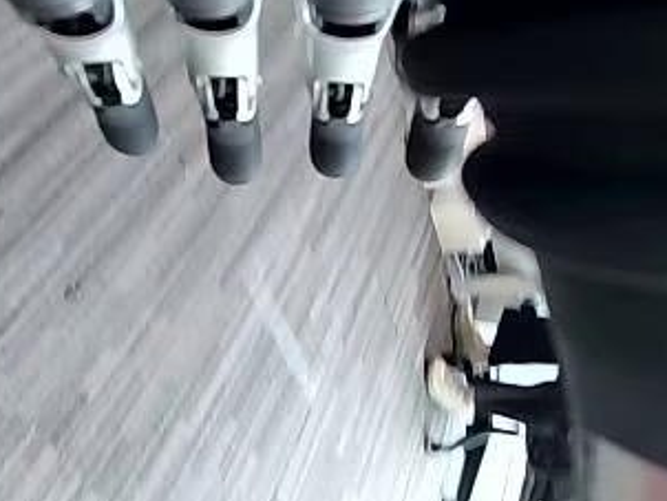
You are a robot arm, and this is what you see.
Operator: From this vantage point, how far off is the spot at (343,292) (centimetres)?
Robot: 161.0 centimetres
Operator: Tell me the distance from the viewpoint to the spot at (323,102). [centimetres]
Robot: 14.9 centimetres
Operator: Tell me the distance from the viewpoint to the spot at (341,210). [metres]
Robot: 1.597 metres
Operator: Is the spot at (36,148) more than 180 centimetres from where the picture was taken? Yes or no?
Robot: no
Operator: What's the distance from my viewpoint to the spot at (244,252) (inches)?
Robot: 47.8 inches
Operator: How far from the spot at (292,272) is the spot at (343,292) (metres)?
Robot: 0.260 metres
